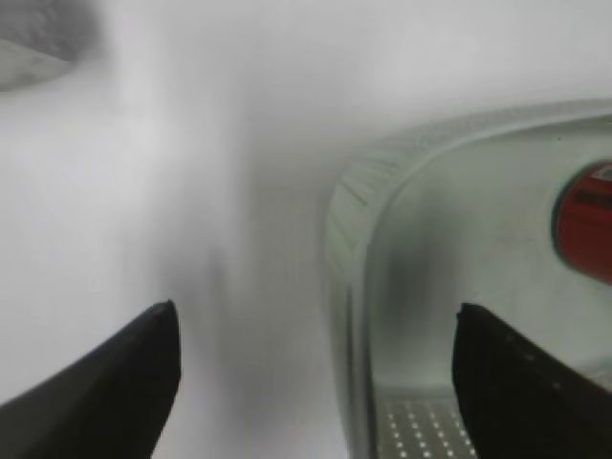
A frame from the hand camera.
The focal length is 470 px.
(1) Need the left-right offset of the can wrt the fingertips. Report lengths in mm. No need to be exact.
Solution: Right by 107 mm.
(2) Along the tool's up/down axis, how far is the can from the gripper's pointing line (mm)? No need to be exact.
Solution: Up by 4 mm.
(3) Determine the axial distance between the fingertips and the can. Report lengths in mm. No need to be exact.
Solution: Approx. 74 mm.
